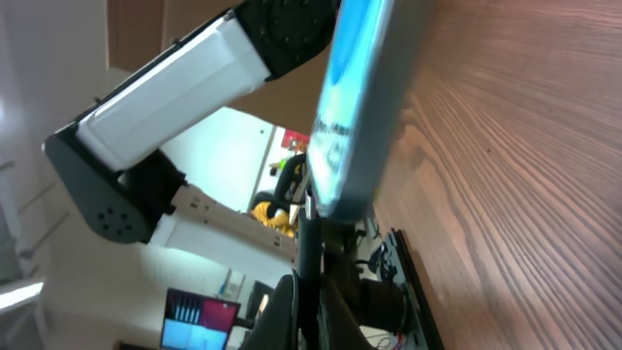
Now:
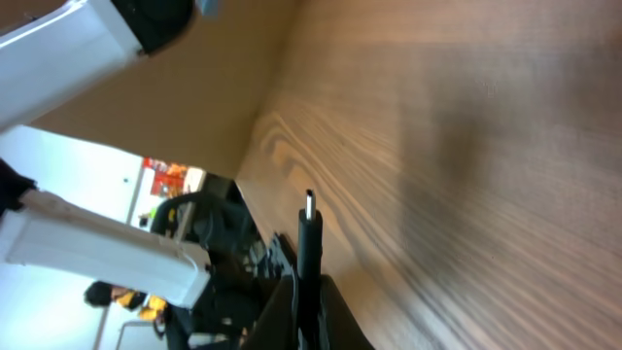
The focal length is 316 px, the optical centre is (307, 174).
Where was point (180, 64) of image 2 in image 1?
hidden
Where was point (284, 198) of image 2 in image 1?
[407, 193]
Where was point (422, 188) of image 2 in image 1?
[600, 247]
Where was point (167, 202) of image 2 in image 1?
[294, 158]
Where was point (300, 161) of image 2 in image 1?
[432, 157]
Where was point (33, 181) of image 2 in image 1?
[185, 175]
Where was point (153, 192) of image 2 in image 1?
[283, 145]
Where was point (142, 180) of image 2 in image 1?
[275, 133]
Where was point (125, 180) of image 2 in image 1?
[261, 131]
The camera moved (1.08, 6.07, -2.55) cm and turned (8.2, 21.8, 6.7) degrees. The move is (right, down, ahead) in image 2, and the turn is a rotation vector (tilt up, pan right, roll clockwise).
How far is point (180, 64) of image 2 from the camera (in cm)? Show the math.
Match in image 1: hidden, so can't triangulate
Depth by eye ≈ 74.5 cm
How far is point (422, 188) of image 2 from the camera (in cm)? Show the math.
Match in image 1: (600, 247)
Lens distortion: small
With the camera's turn undone = (600, 247) rotated by (-8.2, -21.8, -6.7) degrees = (441, 252)
Shift in y = 252 - 188 = 64 px
Pixels from centre = 252 - 174 = 78 px
Depth = (focal length * move down - pixels from centre * move ahead) / shift = (316 * 6.07 - 78 * (-2.55)) / 64 = (1918.12 - (-198.9)) / 64 = 2117.02 / 64 = 33.1 cm
